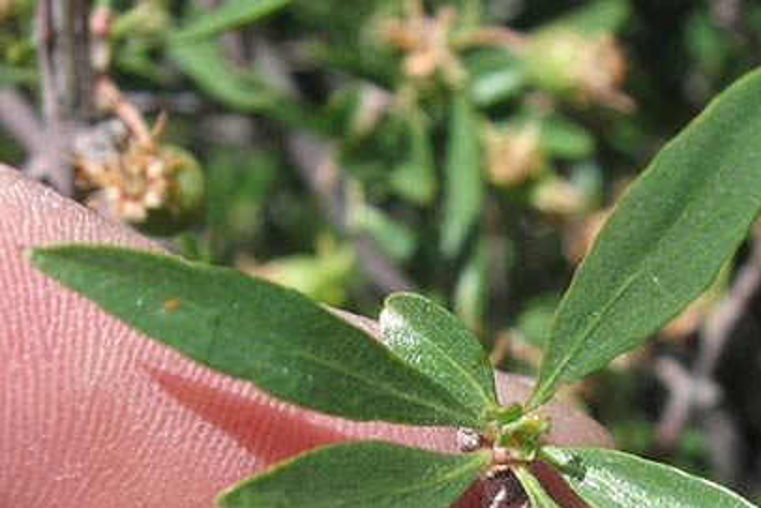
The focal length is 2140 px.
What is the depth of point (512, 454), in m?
0.089
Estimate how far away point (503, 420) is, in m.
0.089
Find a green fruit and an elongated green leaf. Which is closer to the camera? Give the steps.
Green fruit: pixel (177, 194), depth ≈ 11.0 cm
Elongated green leaf: pixel (252, 334), depth ≈ 8.2 cm
Comparison: 8.2 < 11.0
Closer: elongated green leaf
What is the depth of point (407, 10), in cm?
13.4
